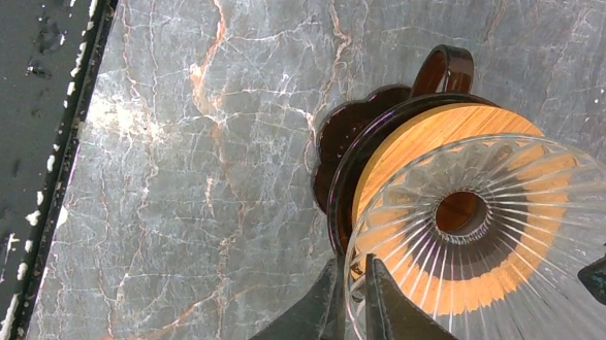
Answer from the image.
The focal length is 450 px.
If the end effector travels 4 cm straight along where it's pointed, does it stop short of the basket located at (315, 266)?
no basket visible

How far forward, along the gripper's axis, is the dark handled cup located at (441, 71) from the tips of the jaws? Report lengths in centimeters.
~9.5 cm

